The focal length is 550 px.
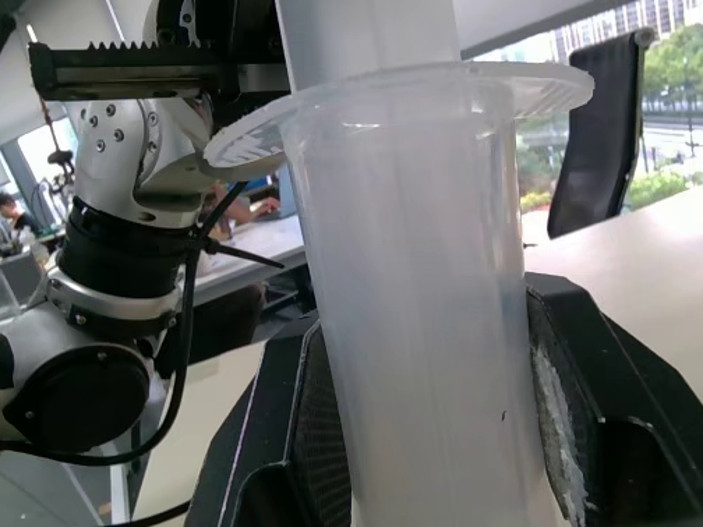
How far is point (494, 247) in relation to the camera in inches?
2.99

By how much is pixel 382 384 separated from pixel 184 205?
20.2 centimetres

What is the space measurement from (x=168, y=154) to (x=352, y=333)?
7.15 inches

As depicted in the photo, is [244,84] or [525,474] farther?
[244,84]

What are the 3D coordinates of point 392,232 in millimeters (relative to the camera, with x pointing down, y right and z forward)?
(-4, 6, 76)

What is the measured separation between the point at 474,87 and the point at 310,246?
0.033 meters

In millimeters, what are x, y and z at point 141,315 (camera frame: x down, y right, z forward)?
(26, -105, 279)

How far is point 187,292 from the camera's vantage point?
29.6cm

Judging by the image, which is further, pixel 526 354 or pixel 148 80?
pixel 148 80

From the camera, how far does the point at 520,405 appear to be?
0.079 meters

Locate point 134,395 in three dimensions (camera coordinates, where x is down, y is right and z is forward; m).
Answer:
(0.068, -0.111, 0.284)

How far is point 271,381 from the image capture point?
0.076 meters

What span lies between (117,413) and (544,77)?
27.4 cm

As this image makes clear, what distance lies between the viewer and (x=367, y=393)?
81 millimetres

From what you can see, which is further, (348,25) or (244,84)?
(244,84)

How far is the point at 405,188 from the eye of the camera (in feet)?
0.244

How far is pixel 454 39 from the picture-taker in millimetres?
83

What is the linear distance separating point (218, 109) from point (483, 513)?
143 millimetres

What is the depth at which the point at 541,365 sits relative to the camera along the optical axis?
0.077 m

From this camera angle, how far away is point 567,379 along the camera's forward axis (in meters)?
0.066
